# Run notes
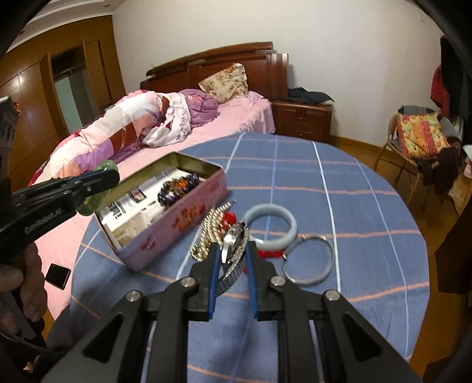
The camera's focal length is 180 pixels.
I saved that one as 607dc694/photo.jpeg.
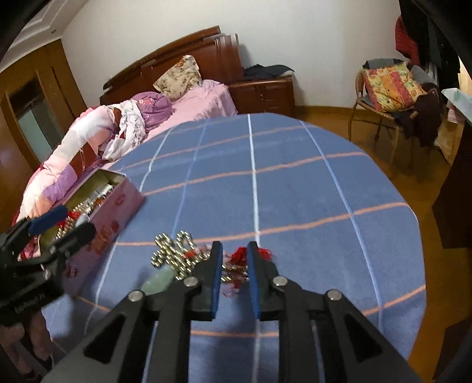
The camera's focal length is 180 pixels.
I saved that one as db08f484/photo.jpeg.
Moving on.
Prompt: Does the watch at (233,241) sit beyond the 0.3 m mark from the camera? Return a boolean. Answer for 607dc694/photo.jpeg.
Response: False

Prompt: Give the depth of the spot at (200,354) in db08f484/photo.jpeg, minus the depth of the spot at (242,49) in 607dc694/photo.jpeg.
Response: -1.217 m

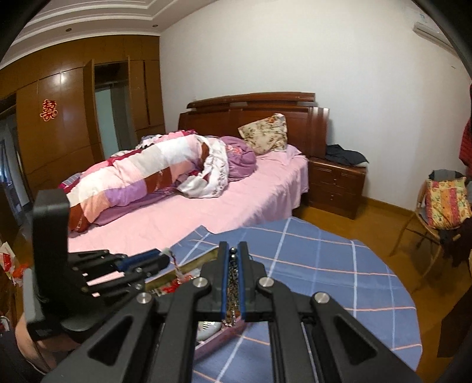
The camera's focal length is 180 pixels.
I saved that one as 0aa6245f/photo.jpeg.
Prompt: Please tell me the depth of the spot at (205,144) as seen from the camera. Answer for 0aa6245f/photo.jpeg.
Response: 1.119 m

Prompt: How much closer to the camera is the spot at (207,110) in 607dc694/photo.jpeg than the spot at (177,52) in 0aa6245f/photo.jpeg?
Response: 1.017 m

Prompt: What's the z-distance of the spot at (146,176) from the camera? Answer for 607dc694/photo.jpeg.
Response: 0.327 m

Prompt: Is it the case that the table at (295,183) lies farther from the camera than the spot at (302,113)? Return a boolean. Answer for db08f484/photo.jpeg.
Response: False

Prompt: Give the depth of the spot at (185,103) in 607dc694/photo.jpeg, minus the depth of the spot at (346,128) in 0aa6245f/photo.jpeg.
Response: -0.388 m

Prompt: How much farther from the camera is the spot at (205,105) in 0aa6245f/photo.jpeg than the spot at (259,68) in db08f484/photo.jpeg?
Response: 0.833 m

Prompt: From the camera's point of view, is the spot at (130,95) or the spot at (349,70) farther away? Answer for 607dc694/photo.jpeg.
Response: The spot at (349,70)

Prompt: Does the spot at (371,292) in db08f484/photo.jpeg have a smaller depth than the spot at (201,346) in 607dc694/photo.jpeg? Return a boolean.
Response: True

